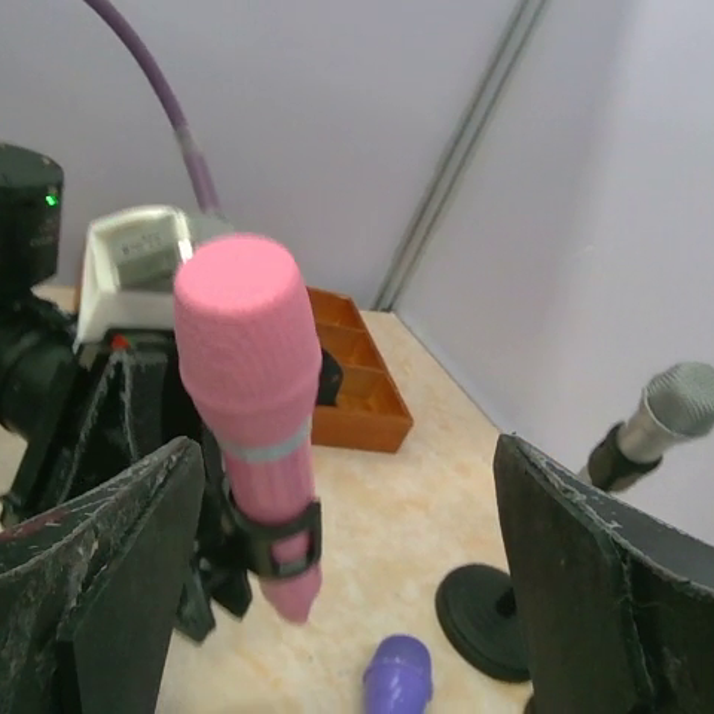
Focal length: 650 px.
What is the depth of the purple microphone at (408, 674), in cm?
44.6
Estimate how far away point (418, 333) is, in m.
1.029
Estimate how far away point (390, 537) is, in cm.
60.9
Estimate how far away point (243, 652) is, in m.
0.453
